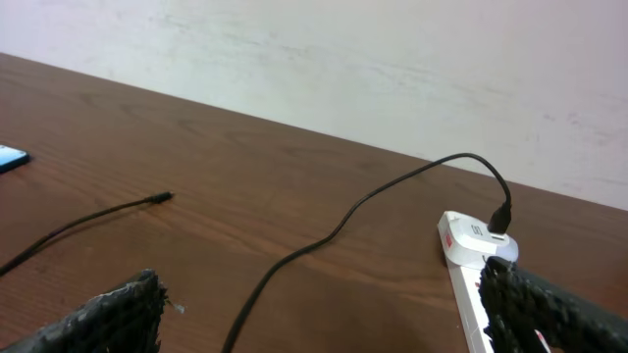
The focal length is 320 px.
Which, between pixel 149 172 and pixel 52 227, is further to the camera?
pixel 149 172

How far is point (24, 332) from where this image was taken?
8.97 inches

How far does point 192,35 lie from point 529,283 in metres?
0.653

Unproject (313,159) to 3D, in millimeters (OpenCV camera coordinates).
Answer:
(4, -26, 533)

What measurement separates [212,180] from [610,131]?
2.126 feet

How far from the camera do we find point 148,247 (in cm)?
31.3

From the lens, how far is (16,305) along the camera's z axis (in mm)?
243

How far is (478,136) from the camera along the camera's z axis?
0.571m

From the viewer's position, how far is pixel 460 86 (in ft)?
1.768

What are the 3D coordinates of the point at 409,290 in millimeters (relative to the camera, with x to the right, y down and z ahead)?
(101, 119, 325)

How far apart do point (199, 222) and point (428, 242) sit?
0.277 m

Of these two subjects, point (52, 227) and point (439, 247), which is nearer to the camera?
point (52, 227)

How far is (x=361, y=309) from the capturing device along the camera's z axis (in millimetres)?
296

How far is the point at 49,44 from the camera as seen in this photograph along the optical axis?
66.6cm

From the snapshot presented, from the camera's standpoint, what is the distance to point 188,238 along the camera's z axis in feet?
1.091

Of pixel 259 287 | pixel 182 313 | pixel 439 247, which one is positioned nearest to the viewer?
pixel 182 313

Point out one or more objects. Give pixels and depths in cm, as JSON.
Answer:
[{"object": "socket", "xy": [471, 256], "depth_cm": 32.5}]

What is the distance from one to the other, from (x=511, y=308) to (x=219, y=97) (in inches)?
25.03
